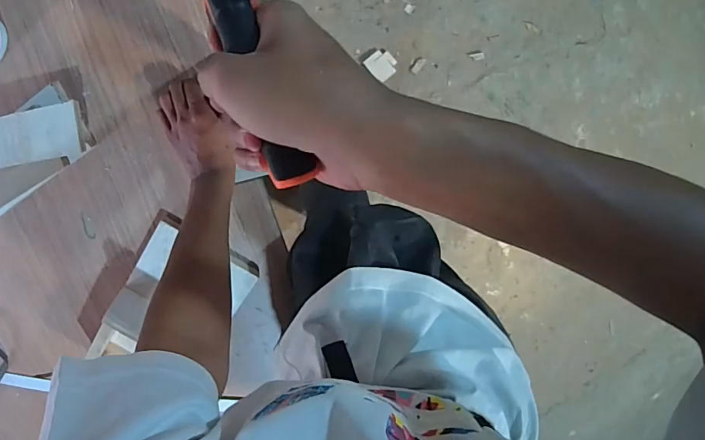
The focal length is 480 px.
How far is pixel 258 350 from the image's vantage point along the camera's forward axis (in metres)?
0.674

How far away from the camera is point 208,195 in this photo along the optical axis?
50.2 centimetres

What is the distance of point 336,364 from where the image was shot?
17.02 inches

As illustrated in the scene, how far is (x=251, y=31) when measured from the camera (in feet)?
0.720

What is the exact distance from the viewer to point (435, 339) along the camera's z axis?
52.2 cm

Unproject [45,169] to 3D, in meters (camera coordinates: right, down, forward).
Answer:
(-0.400, -0.068, 0.526)

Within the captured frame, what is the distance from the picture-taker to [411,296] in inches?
20.01

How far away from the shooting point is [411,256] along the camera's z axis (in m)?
0.555

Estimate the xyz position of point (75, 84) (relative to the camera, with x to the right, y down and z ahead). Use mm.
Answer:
(-360, -184, 531)

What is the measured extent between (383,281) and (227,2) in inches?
13.78

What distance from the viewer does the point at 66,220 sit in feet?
1.922

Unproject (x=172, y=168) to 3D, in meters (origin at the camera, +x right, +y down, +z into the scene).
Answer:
(-0.234, -0.069, 0.585)

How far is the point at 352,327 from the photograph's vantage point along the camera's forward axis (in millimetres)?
466
